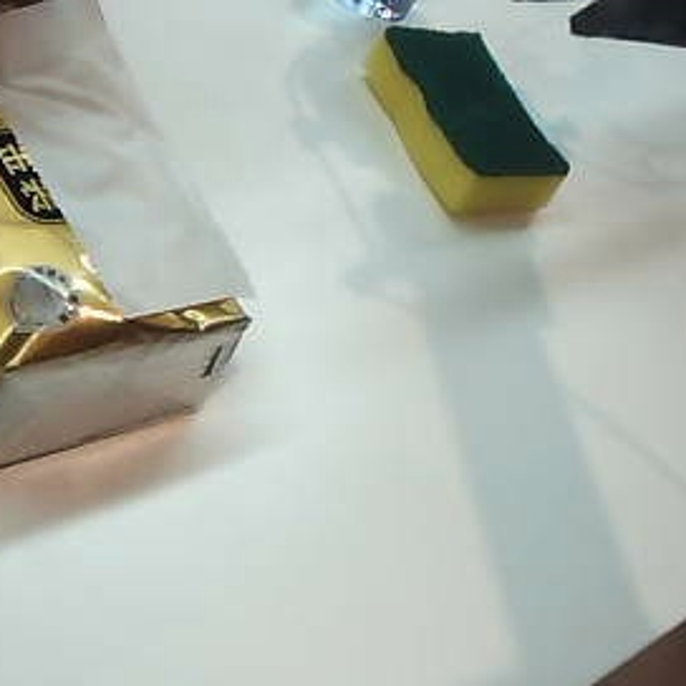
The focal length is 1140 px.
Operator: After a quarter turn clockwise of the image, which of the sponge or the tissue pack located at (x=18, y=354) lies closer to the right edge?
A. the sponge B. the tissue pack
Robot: A. the sponge
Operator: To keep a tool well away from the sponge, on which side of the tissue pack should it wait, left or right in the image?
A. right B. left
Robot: B. left
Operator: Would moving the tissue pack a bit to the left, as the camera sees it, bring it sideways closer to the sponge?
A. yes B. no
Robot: B. no
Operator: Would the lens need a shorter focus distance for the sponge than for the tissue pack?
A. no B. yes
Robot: A. no
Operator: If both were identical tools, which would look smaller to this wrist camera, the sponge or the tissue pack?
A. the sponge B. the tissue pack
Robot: A. the sponge
